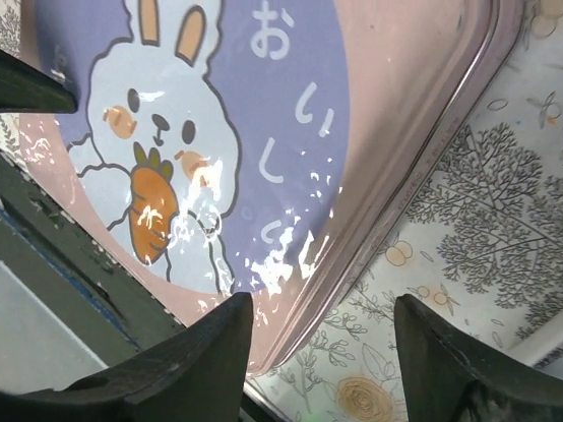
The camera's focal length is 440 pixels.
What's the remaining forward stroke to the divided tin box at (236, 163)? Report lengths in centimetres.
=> 4.7
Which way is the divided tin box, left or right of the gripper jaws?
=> left
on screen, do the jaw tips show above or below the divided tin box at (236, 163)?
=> below
